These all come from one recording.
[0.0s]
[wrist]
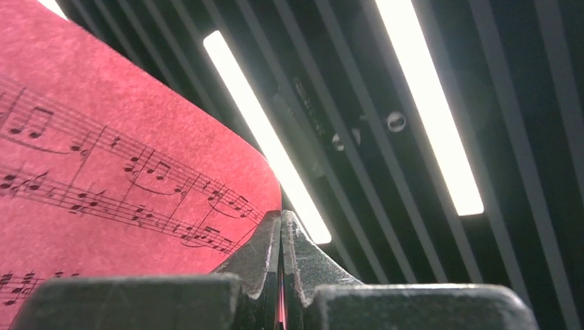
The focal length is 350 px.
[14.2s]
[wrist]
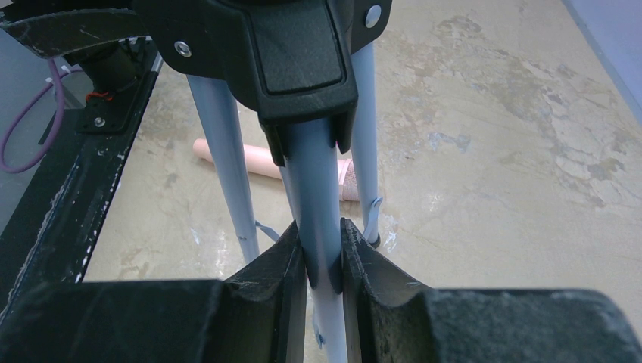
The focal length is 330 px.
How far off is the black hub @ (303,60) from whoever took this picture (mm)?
75 mm
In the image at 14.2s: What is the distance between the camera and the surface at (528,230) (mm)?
375 mm
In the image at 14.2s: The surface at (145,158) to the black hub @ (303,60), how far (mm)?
440 mm
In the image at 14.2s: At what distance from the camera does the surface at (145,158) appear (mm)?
443 mm
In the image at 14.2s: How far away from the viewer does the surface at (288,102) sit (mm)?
73 mm
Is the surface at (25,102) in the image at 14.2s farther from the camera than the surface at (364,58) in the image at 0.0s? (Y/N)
N
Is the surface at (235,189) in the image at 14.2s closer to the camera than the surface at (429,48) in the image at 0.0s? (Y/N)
Y
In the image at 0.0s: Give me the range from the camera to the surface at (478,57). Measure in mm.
1028 mm
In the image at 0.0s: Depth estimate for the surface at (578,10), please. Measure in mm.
881 mm
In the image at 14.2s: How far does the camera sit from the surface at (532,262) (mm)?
355 mm
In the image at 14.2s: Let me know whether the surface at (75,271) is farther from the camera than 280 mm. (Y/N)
Y
